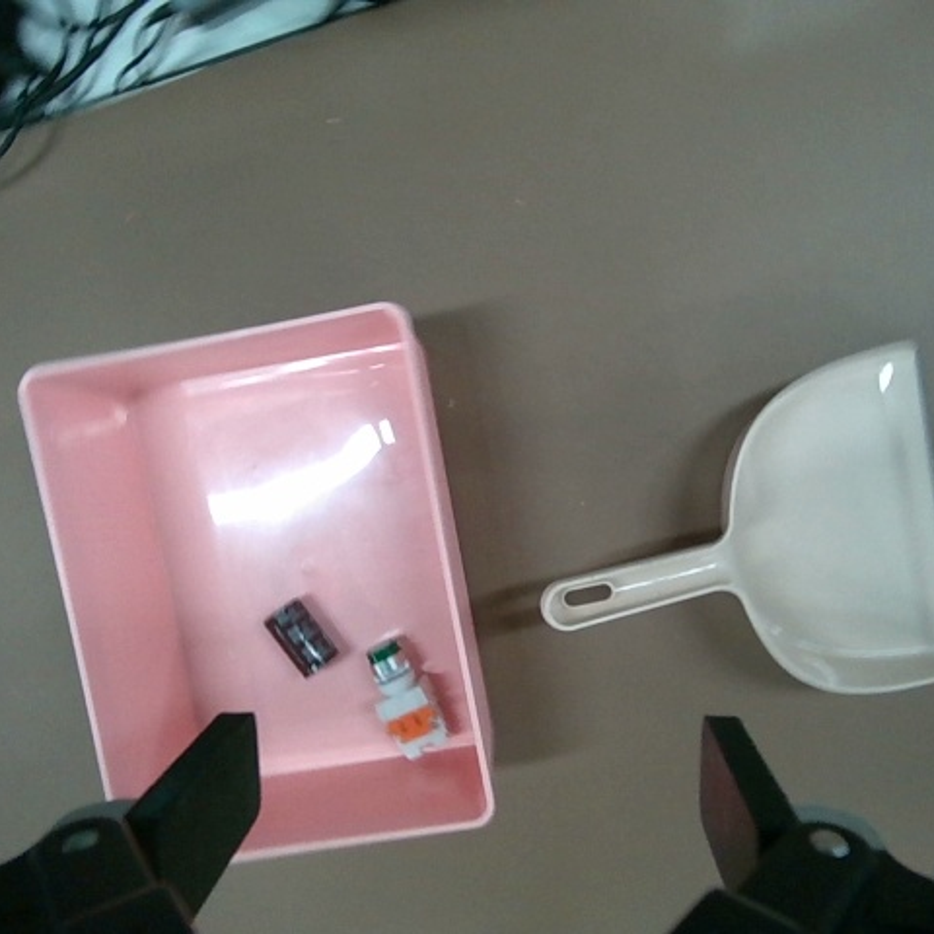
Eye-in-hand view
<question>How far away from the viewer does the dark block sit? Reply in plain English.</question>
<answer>The scene depth at the dark block is 541 mm.</answer>
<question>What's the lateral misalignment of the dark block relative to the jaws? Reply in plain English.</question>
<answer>The left/right gap between the gripper fingers and the dark block measures 152 mm to the left.</answer>
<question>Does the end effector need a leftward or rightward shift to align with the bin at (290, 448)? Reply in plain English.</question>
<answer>Relative to my fingers, the bin is on my left.</answer>
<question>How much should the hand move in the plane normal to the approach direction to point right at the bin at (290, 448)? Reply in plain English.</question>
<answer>The in-plane displacement from the gripper axis to the bin at (290, 448) amounts to 162 mm to the left and 48 mm up.</answer>
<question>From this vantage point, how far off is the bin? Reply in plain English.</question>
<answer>In this image, the depth of the bin is roughly 545 mm.</answer>
